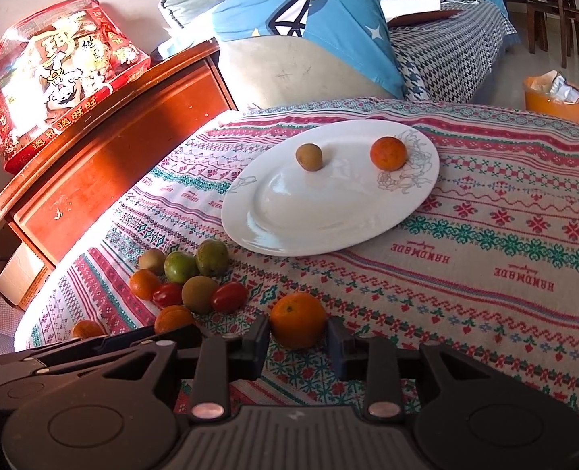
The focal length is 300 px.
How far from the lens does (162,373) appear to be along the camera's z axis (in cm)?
6.8

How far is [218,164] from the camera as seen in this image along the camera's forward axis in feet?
1.294

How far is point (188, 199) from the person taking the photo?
35.2 centimetres

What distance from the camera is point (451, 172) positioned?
0.218 metres

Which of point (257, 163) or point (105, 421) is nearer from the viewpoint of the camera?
point (105, 421)

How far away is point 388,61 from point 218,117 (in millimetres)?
321

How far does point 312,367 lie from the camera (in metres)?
0.150

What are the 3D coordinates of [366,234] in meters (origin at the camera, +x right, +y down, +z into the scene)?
(0.049, -0.001, 0.189)

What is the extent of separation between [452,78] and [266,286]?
24.73 inches

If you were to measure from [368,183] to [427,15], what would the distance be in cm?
73.3

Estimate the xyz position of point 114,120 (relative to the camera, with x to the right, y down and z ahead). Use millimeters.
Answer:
(-273, -183, 387)

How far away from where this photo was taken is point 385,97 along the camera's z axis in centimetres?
36.6

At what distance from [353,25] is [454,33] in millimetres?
514

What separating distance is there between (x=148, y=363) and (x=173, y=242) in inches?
9.15

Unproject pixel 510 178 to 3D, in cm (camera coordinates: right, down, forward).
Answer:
(17.6, -4.8, 19.0)

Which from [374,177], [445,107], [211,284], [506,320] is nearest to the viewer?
[506,320]

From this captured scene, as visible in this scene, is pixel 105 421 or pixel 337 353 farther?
pixel 337 353

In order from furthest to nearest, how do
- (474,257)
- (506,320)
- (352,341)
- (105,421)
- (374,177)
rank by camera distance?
(374,177) > (474,257) > (506,320) > (352,341) > (105,421)

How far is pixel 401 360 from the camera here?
0.081 metres

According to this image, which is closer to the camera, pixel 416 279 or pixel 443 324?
pixel 443 324

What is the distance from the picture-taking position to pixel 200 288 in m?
0.206

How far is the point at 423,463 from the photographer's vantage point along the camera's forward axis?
37mm

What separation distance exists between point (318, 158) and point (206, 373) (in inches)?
9.51
